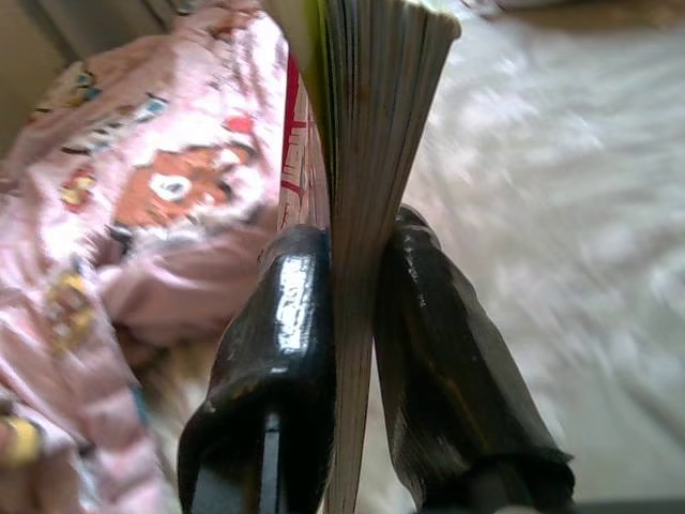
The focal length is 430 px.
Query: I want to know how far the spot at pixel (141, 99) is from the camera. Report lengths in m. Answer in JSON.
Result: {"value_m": 0.865}
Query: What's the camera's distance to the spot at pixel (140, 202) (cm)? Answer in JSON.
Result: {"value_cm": 57.1}
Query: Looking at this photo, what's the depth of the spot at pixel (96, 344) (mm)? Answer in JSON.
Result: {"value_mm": 355}
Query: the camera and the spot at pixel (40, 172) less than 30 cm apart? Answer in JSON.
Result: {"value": false}
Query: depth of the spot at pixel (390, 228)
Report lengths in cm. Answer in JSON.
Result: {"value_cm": 7.6}
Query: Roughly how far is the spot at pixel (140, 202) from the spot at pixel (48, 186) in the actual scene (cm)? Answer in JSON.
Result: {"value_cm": 25.9}
